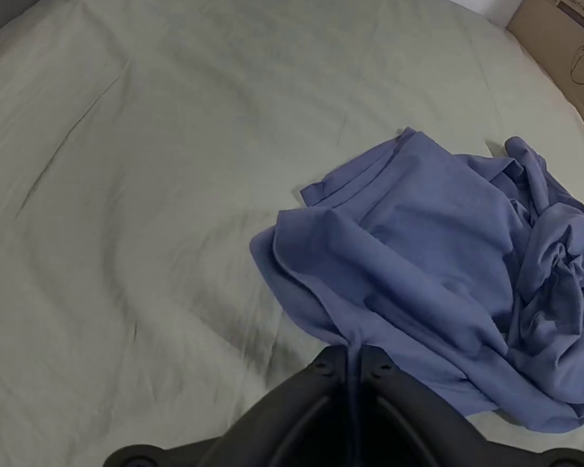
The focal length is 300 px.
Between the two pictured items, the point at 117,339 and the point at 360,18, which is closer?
the point at 117,339

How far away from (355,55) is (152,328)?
39.0 cm

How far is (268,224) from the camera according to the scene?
0.218 metres

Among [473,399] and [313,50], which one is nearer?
[473,399]

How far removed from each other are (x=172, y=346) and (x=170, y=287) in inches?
1.47

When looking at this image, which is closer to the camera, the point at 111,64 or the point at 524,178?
the point at 524,178

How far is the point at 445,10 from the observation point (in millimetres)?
614

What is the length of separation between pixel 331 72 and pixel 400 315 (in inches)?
11.30

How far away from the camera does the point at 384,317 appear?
0.179m

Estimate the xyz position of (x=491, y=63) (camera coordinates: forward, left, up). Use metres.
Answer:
(0.465, -0.398, 0.359)

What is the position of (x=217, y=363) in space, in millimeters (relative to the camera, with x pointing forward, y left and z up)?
(168, 46, -76)

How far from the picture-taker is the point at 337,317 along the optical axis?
167mm

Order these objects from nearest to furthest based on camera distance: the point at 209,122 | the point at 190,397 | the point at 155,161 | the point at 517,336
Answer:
the point at 190,397, the point at 517,336, the point at 155,161, the point at 209,122

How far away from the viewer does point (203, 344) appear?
0.172 meters

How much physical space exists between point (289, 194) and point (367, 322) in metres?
0.113

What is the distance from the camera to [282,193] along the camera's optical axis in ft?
0.762

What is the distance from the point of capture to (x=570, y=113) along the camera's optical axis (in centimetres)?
45.8

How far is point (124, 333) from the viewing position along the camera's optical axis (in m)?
0.168

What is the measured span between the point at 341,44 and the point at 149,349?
1.376ft

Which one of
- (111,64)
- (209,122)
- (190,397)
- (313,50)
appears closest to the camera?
(190,397)

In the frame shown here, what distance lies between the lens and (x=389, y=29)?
17.12 inches

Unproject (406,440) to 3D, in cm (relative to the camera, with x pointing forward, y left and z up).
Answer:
(6.0, -2.5, -5.2)

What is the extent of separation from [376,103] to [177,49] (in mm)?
253
